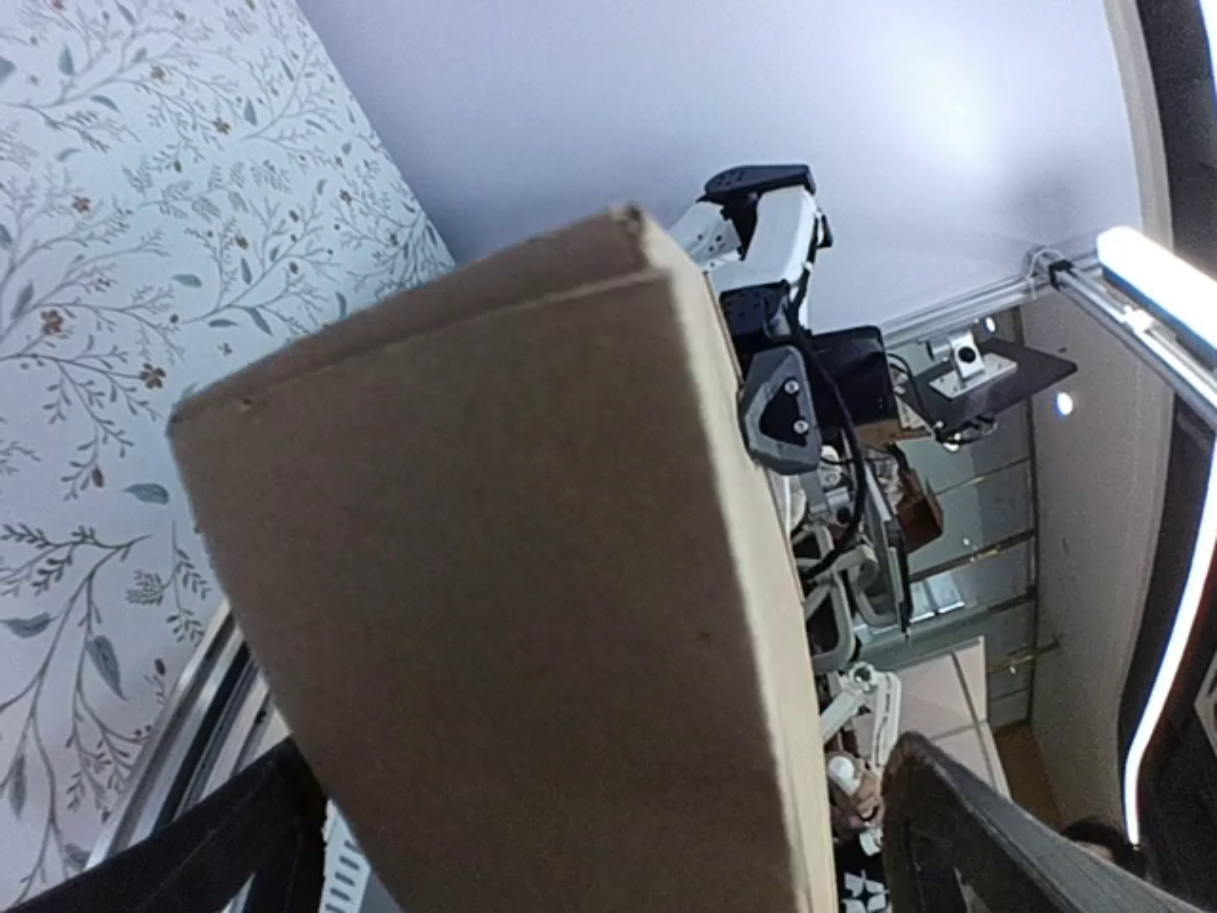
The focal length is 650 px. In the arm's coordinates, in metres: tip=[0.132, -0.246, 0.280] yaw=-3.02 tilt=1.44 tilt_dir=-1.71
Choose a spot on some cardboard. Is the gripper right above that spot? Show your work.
Cardboard: at (487, 514)
Where the gripper would land: (28, 785)
Error right in the image ≈ -0.058 m, after correcting for the viewing angle (in raw pixels, the point is right of the landing spot)
Error up in the image ≈ 0.003 m
Image right, in the arm's axes = (cos(yaw), sin(yaw)) = (cos(-3.02), sin(-3.02)) = (-0.993, -0.121)
Image up, in the arm's axes = (-sin(yaw), cos(yaw)) = (0.121, -0.993)
Move = error right · image right + error up · image up = -0.058 · (-0.993, -0.121) + 0.003 · (0.121, -0.993) = (0.058, 0.004) m
New position = tip + move = (0.132, -0.246) + (0.058, 0.004) = (0.190, -0.242) m
Distance to move = √(0.058² + 0.004²) = 0.058 m
Lined up (within 0.02 m)? 0.058 ≥ 0.02, so no
